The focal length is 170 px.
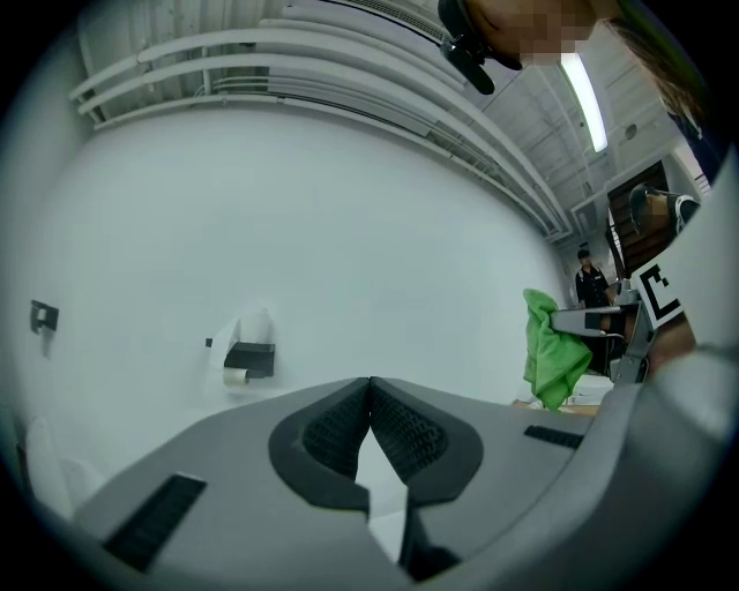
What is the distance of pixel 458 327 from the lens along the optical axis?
85.1 centimetres

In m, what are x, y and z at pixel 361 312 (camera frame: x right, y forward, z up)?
(-0.040, 0.689, -0.075)

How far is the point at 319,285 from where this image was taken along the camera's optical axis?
0.656 meters

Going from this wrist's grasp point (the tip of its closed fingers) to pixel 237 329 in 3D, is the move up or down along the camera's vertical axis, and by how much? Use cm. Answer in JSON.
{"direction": "down", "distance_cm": 6.1}

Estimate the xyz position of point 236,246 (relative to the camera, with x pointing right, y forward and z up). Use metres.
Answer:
(-0.538, 0.575, 0.187)

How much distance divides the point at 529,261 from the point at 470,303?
137.1 centimetres

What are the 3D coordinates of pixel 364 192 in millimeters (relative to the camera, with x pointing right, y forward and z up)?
(-44, 894, 569)

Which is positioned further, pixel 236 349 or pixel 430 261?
pixel 430 261

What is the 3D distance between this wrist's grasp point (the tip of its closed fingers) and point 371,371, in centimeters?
57.9

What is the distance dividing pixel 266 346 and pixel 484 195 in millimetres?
2240

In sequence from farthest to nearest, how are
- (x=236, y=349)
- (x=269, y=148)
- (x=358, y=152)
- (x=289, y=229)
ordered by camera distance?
1. (x=358, y=152)
2. (x=269, y=148)
3. (x=289, y=229)
4. (x=236, y=349)

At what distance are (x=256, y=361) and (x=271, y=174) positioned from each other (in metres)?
0.879

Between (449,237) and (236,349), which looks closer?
(236,349)

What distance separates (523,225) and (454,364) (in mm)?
2351

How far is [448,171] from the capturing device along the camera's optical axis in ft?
4.581

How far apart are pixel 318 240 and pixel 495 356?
118.0 cm

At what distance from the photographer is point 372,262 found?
2.535ft

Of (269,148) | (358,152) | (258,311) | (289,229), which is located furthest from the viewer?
(358,152)

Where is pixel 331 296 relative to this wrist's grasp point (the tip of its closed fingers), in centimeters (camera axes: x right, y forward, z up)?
(-16.3, 55.3, 4.4)

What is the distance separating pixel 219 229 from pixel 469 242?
4.681 feet

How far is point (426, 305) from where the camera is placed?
31.98 inches

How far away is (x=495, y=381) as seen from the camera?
33.49 inches

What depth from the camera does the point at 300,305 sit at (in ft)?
2.006

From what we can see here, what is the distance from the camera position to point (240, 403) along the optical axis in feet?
1.451

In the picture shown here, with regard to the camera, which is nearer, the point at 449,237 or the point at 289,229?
the point at 289,229

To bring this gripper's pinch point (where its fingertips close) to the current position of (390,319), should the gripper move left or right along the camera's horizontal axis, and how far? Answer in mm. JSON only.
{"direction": "right", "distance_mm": 71}

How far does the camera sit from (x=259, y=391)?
478 millimetres
